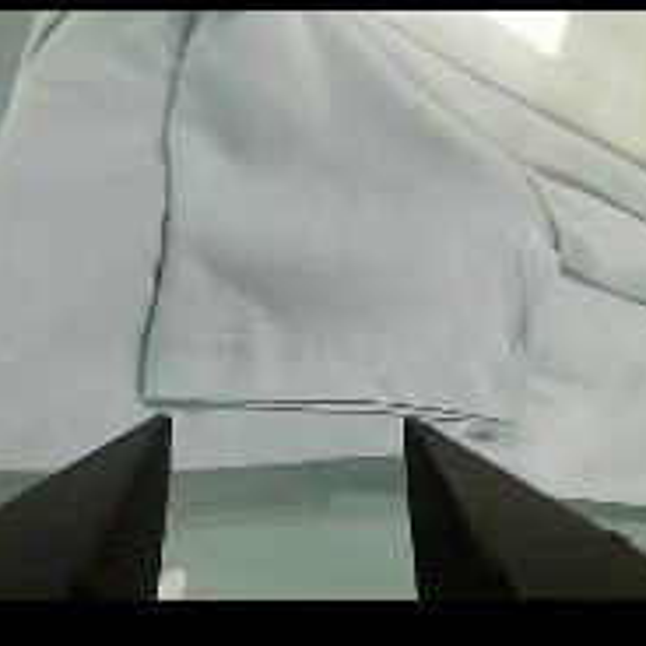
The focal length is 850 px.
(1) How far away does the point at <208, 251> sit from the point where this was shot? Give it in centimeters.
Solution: 29.8cm
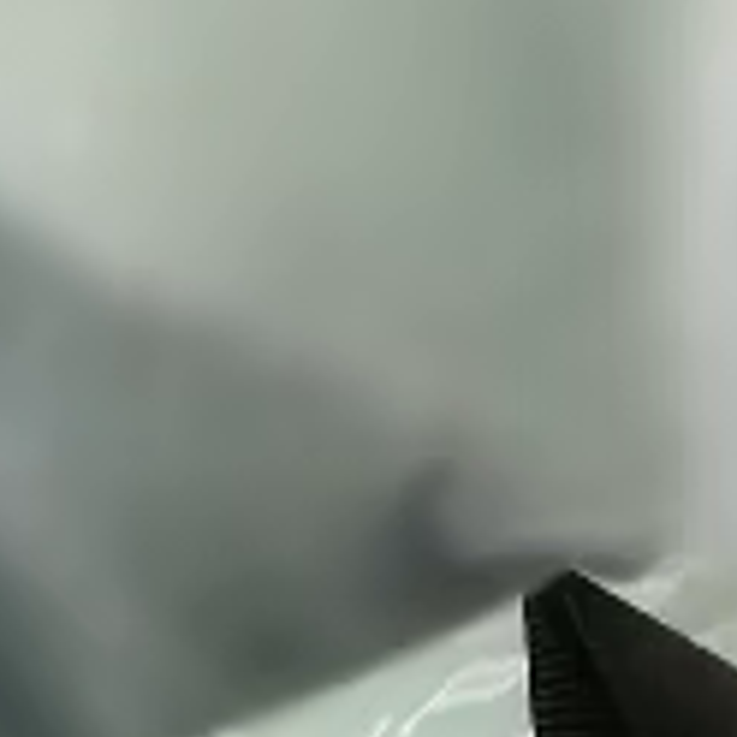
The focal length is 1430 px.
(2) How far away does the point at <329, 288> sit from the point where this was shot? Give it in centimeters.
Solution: 18.4cm
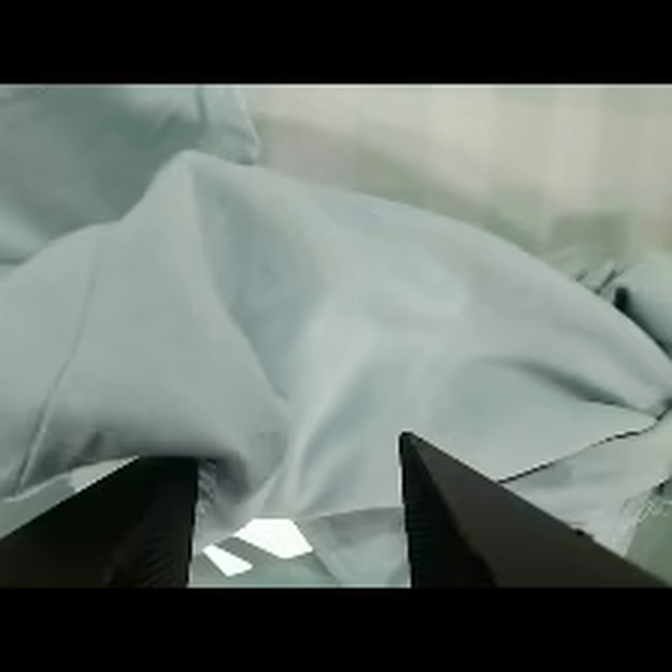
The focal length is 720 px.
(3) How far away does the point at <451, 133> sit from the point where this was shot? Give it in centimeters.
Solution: 32.0cm
